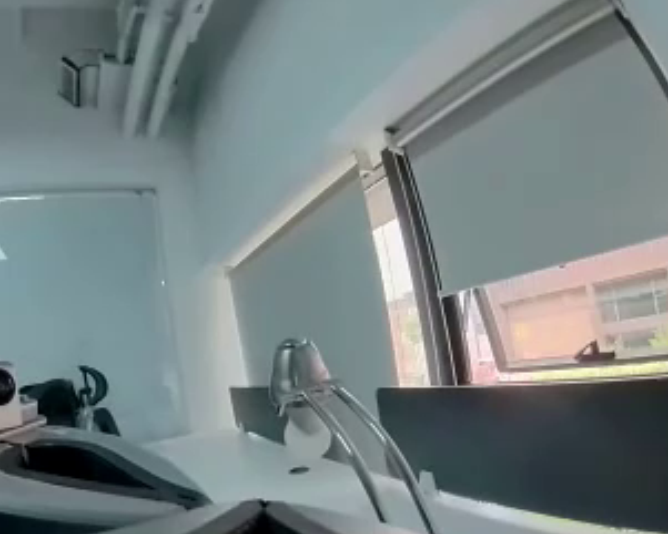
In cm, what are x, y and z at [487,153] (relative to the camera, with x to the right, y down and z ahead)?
(39.8, -30.1, 87.0)

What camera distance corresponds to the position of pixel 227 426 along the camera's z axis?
5.854 feet

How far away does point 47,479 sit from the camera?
0.214 ft

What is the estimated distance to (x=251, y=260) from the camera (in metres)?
1.804

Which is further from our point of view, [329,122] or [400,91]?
[329,122]

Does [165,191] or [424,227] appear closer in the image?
[424,227]

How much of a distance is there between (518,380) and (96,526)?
1267 millimetres

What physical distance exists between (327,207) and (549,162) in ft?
2.492

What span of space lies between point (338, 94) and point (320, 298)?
717 millimetres

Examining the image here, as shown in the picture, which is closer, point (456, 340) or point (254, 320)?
point (456, 340)

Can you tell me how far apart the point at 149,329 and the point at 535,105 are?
196.2 centimetres

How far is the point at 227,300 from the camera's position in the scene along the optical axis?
2044 millimetres

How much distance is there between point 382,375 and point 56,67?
9.214ft

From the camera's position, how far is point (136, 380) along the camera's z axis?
158.8 cm

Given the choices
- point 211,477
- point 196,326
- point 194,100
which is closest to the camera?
point 211,477

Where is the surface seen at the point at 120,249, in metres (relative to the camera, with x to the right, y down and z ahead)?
(-1.245, -0.153, 1.764)

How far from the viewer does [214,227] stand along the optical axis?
188.4 centimetres

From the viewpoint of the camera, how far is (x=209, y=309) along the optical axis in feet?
6.442

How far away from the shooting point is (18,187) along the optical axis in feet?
4.861

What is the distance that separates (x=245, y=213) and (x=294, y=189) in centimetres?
34.7

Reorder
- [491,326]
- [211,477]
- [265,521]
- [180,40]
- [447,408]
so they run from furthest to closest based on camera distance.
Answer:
[180,40] → [491,326] → [211,477] → [447,408] → [265,521]

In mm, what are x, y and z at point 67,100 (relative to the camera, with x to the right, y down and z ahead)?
(-1681, -1218, 1782)

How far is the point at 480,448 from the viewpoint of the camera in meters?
0.569
